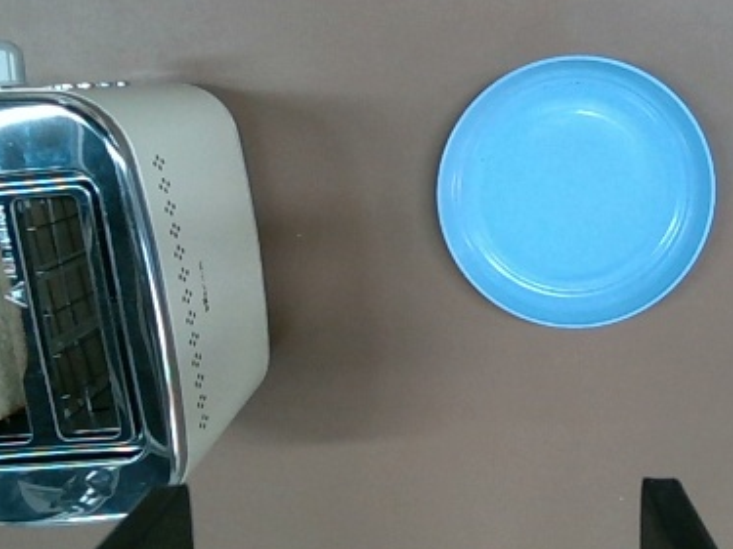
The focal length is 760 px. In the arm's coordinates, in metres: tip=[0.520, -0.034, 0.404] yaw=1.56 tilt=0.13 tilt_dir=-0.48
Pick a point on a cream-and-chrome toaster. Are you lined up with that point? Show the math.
Cream-and-chrome toaster: at (210, 260)
Going straight down, the gripper lands at: (487, 182)
Gap right in the image ≈ -0.171 m
Gap up in the image ≈ -0.031 m
Image right, in the arm's axes = (cos(yaw), sin(yaw)) = (cos(1.56), sin(1.56)) = (0.011, 1.000)
Image up, in the arm's axes = (-sin(yaw), cos(yaw)) = (-1.000, 0.011)
Move = gap right * image right + gap up * image up = -0.171 * (0.011, 1.000) + (-0.031) * (-1.000, 0.011) = (0.029, -0.171) m
Goal = tip + move = (0.520, -0.034) + (0.029, -0.171) = (0.549, -0.205) m
Length of the move = sqrt(0.029^2 + (-0.171)^2) = 0.173 m
Lined up (within 0.02 m)? 0.173 >= 0.02, so no
